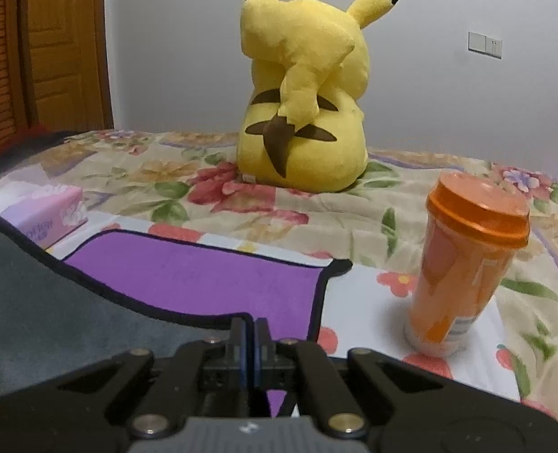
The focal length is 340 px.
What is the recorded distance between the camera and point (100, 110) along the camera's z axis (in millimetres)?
1650

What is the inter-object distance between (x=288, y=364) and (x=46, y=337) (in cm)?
15.7

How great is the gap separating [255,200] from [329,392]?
18.75 inches

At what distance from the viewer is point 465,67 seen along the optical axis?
1.20m

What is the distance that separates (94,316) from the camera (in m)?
0.17

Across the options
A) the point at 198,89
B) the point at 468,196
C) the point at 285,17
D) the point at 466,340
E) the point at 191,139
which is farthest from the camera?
the point at 198,89

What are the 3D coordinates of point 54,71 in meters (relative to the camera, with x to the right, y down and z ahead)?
(-1.102, -0.813, 1.268)

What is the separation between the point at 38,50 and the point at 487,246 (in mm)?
1813

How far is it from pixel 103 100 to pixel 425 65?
1.70 m

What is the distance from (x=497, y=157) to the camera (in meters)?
1.33

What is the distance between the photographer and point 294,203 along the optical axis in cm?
52.7

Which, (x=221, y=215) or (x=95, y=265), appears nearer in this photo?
(x=95, y=265)

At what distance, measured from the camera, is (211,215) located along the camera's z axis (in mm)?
492

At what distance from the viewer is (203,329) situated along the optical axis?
17.4 cm

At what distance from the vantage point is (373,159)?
28.79 inches

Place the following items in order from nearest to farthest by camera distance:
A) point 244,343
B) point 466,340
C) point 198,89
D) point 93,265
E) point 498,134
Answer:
point 244,343 < point 466,340 < point 93,265 < point 498,134 < point 198,89

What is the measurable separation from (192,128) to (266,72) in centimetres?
126.5

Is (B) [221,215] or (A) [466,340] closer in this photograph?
(A) [466,340]

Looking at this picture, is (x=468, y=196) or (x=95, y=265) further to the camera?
(x=95, y=265)

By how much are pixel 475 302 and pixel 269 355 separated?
18.3cm

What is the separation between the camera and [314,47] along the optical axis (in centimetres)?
45.3

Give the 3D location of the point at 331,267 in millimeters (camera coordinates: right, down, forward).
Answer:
(54, 42, 340)

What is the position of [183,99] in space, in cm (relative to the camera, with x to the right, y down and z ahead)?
(-49.4, -68.0, 163.0)
